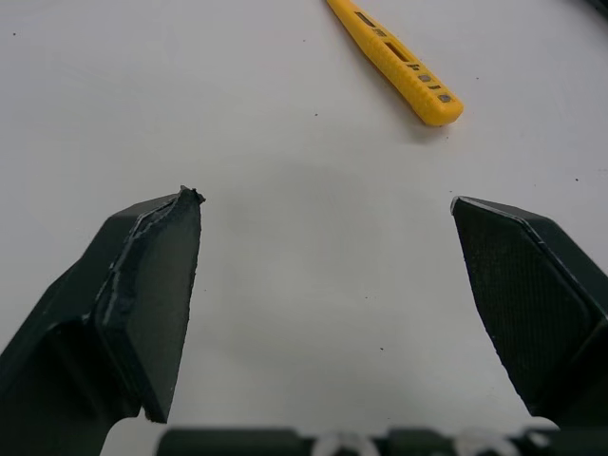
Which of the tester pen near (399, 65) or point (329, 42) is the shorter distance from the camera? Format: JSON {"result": "tester pen near (399, 65)"}
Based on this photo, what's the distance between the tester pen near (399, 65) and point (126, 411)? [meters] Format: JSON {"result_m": 0.180}
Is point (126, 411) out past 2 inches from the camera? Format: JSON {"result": true}
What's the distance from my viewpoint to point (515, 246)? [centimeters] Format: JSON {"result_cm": 7.2}
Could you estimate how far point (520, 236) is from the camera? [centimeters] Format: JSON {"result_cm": 7.0}
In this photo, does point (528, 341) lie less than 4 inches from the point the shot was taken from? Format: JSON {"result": true}
